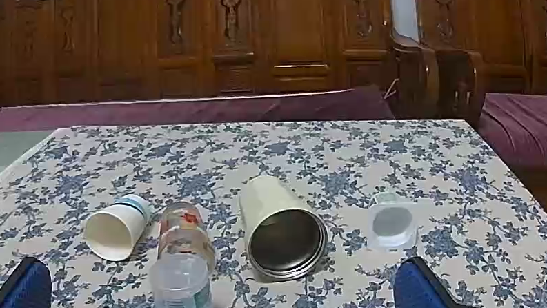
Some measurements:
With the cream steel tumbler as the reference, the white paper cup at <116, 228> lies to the left in the picture.
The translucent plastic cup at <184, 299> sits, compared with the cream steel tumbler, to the left in the photo.
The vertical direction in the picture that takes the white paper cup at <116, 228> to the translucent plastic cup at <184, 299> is down.
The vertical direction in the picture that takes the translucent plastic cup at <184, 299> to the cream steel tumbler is up.
